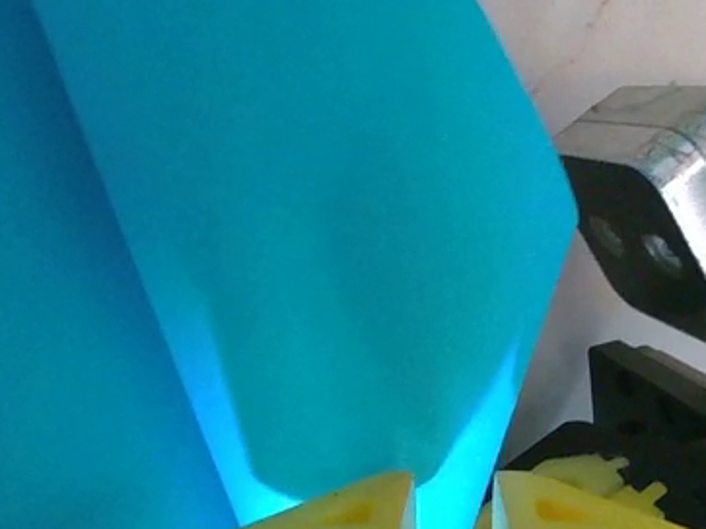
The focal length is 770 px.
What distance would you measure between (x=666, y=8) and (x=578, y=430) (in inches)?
5.40

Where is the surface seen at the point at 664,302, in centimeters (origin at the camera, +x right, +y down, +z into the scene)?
(6.2, 0.8, 14.6)

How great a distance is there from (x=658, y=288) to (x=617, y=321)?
0.244 feet

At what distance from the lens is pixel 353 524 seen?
3.10 inches

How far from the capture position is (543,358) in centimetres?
18.6

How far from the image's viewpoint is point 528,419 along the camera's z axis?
18.5 centimetres

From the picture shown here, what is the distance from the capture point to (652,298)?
0.492 feet

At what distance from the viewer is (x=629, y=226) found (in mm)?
139

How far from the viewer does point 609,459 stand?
14.7 cm

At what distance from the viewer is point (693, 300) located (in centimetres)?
13.5

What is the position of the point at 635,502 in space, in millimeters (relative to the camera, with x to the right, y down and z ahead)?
(50, 43, 134)

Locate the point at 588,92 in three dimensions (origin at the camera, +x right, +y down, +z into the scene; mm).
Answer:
(60, -44, 189)

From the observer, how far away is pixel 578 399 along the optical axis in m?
0.20

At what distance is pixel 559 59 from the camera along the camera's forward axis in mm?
176
